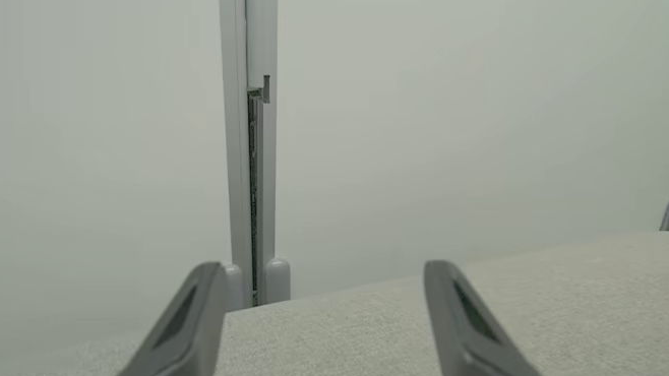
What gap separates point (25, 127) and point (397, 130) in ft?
1.583

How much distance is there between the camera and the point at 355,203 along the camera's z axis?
766mm

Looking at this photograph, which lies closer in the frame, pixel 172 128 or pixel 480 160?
pixel 172 128

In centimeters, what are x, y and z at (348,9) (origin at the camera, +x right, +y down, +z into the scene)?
(1.9, -23.3, 67.5)

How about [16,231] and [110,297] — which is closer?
[16,231]

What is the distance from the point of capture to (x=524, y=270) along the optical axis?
0.479m

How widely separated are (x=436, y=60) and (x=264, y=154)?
291 mm

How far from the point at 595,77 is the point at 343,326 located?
0.763 m

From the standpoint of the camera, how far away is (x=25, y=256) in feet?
1.945

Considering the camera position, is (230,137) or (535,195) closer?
(230,137)

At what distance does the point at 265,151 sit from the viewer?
685mm

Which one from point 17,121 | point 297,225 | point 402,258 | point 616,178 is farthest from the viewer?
point 616,178

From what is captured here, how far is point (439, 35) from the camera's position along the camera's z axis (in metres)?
0.742

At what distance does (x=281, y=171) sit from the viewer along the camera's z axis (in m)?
0.701

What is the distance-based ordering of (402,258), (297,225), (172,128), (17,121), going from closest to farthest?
(17,121) → (172,128) → (297,225) → (402,258)

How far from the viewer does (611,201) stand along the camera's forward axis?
40.29 inches

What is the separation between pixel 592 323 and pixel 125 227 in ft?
1.761

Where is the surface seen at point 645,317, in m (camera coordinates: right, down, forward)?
(0.247, 0.102, 0.380)

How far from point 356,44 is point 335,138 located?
13.0 centimetres

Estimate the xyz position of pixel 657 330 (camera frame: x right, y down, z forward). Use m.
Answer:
(0.245, 0.108, 0.362)

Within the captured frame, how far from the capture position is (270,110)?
2.201 ft

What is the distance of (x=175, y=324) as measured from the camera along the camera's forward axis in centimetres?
8.4

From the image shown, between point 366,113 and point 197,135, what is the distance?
0.791 ft
